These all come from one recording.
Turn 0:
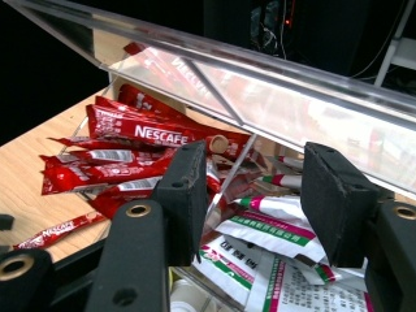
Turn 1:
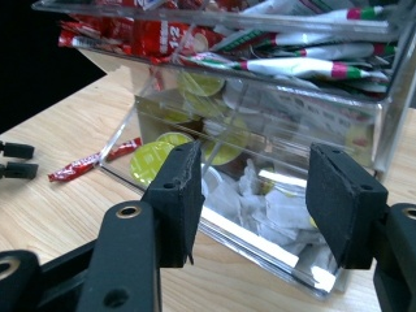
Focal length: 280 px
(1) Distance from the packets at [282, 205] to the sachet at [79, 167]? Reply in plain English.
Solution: Roughly 13 inches.
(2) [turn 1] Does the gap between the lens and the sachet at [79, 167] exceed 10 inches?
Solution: yes
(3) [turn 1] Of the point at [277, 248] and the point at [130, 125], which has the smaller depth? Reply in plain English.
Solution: The point at [277, 248], by the look of it.
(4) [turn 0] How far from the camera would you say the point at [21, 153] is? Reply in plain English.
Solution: About 21 inches.
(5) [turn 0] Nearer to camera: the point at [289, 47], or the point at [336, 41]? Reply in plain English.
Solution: The closer one is the point at [336, 41].
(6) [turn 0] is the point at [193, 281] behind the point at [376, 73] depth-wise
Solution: no
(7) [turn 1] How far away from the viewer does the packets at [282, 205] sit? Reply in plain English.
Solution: Roughly 9 inches from the viewpoint.
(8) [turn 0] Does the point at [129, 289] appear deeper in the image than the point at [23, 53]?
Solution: no
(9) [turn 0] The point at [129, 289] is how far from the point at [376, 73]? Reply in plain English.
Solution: Roughly 81 inches.
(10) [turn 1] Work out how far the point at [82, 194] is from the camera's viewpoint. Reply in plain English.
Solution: Depth: 16 inches.
